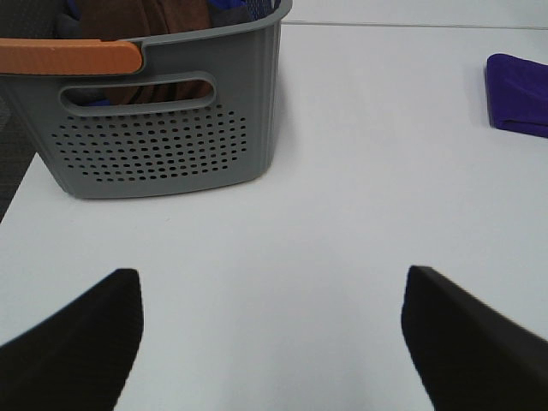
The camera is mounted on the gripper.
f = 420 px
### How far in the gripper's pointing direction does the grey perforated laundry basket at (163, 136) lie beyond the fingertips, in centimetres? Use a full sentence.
Looking down the gripper's axis, the fingertips are behind the grey perforated laundry basket at (163, 136) by 27.9 centimetres.

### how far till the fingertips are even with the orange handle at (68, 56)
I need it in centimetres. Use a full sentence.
Projected onto the approach axis, the distance from the fingertips to the orange handle at (68, 56) comes to 21.2 centimetres.

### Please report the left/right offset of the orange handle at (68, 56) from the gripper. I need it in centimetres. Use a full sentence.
To line the gripper up with the orange handle at (68, 56), it needs to move 13.9 centimetres to the left.

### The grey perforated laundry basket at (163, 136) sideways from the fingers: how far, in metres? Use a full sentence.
To be in line with the grey perforated laundry basket at (163, 136), the fingertips should slide 0.096 metres to the left.

